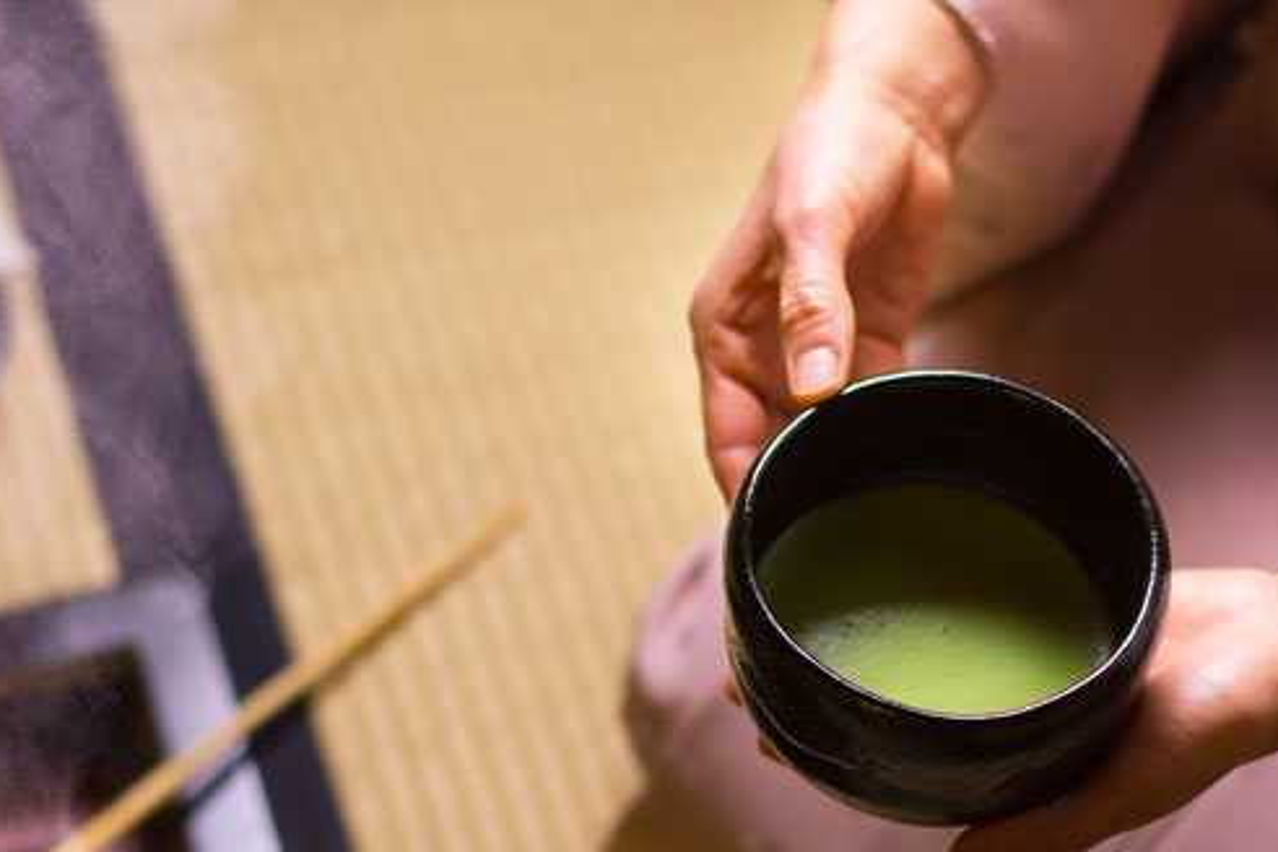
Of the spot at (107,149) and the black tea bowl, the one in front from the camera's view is the black tea bowl.
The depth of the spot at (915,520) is 79 centimetres.
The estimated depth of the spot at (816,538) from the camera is 78 centimetres.
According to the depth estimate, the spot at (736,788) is 101 centimetres from the camera.
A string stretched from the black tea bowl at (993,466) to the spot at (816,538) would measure 5 centimetres.
